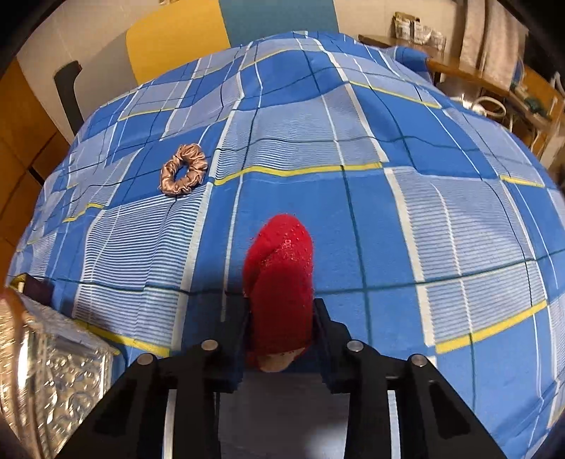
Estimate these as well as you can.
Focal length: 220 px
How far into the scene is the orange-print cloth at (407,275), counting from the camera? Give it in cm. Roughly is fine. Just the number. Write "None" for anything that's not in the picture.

None

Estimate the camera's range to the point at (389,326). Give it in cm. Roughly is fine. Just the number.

12

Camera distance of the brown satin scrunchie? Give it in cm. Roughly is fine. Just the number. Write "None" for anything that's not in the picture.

22

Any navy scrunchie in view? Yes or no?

no

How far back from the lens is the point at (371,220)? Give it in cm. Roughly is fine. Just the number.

15

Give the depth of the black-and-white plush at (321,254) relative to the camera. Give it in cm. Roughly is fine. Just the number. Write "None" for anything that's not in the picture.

None

